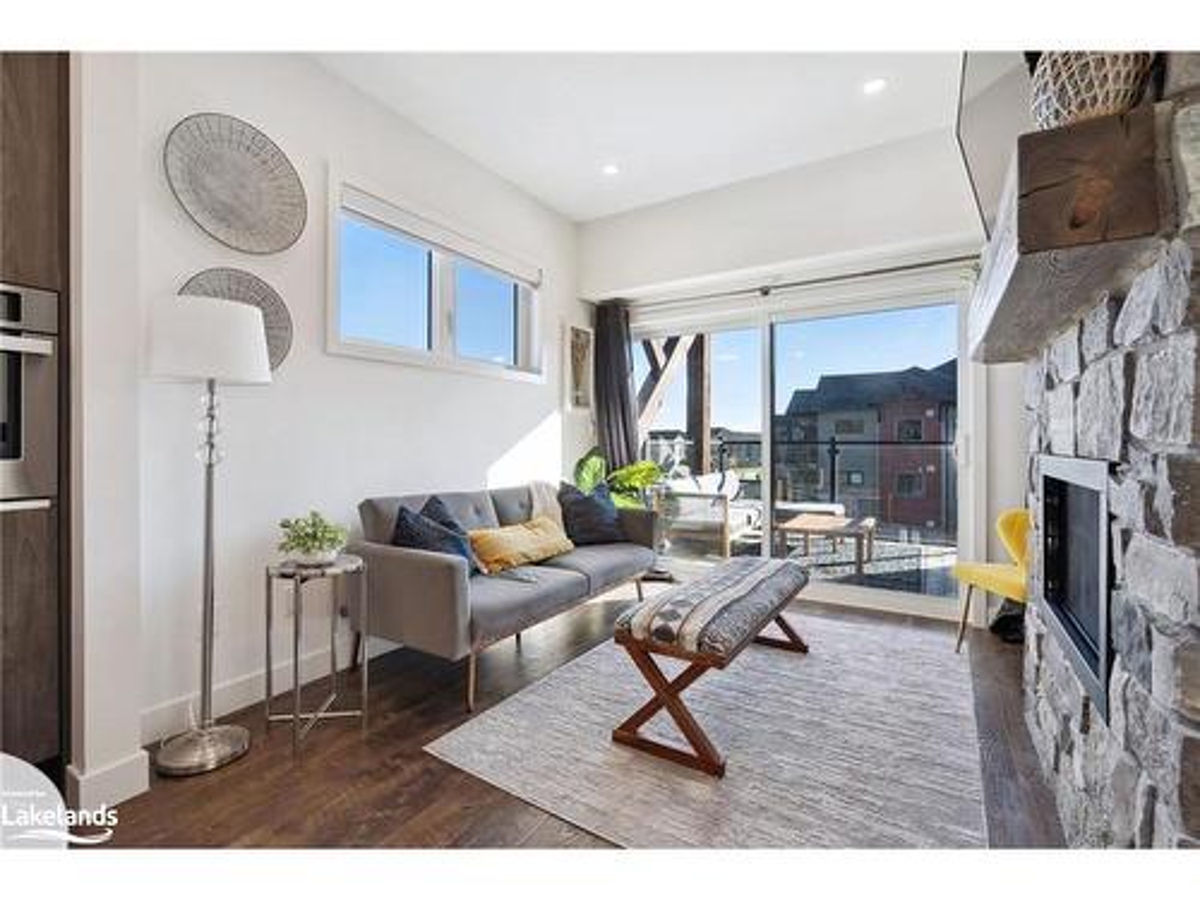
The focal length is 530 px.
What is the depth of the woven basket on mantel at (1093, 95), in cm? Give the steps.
Edge pixels: (1030, 92), (1151, 92)
Real size ≈ 24.5 cm
Size in the image = 1151 − 1030 = 121 px
Distance from the camera = focal length × real size / size in the image = 530 × 24.5 / 121 = 107.3 cm
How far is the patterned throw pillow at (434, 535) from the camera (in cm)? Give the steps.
Edge pixels: (392, 532), (476, 561)
Real size ≈ 41.0 cm
Size in the image = √((476 − 392)² + (561 − 532)²) = 89 px
Distance from the camera = focal length × real size / size in the image = 530 × 41.0 / 89 = 244.2 cm
